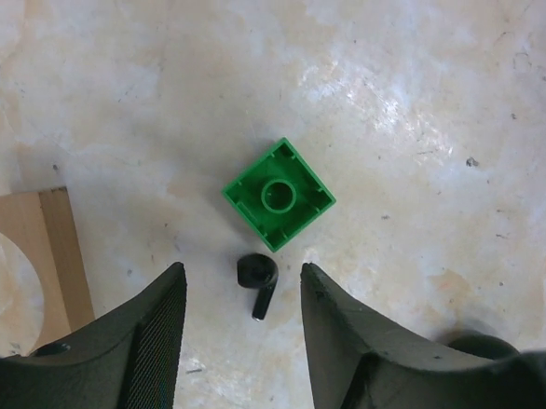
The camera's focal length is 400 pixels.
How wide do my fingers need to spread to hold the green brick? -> That'd be about 3.2 centimetres.
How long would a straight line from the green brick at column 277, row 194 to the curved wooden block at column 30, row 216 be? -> Roughly 9.4 centimetres.
